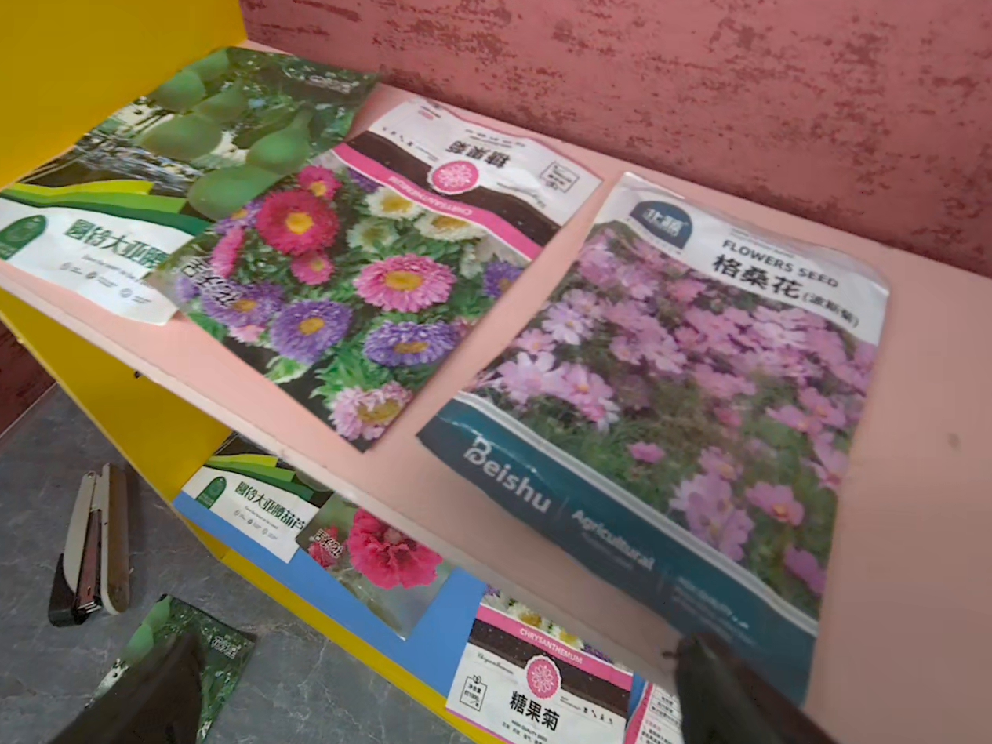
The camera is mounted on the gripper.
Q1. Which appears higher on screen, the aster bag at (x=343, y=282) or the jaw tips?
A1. The aster bag at (x=343, y=282)

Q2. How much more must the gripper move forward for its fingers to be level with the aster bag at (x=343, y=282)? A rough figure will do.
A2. 5 inches

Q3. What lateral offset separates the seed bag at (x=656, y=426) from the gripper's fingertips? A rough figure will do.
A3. Right 3 inches

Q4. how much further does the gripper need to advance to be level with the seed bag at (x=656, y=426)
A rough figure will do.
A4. 3 inches

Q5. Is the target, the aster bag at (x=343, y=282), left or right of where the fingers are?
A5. Left

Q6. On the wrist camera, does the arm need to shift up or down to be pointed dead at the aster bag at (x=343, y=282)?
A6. Up

